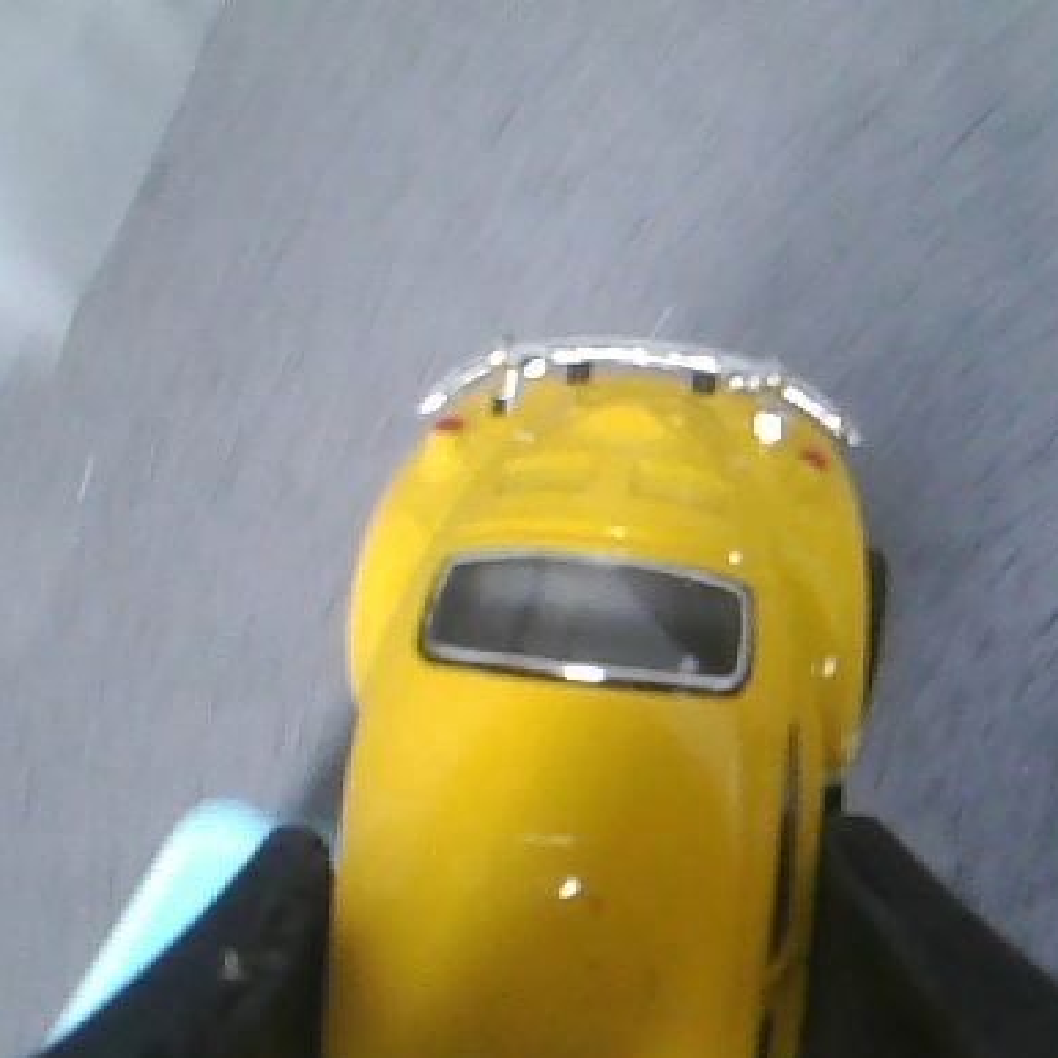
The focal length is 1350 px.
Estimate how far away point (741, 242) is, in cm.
34.7
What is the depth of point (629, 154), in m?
0.364
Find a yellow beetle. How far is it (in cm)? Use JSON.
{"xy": [612, 631], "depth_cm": 10.5}
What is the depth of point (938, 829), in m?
0.306
